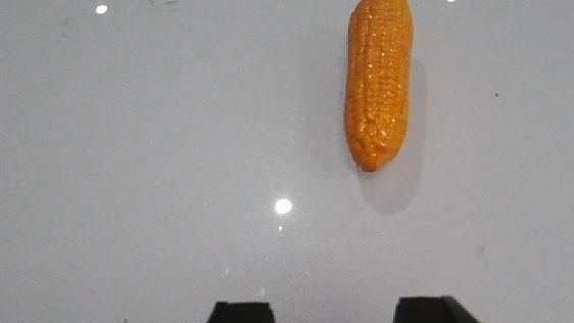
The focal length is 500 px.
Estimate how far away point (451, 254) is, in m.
0.282
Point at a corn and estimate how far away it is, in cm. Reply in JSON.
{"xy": [380, 20], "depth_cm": 32.8}
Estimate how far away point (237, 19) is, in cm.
41.1
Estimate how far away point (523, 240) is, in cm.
28.2
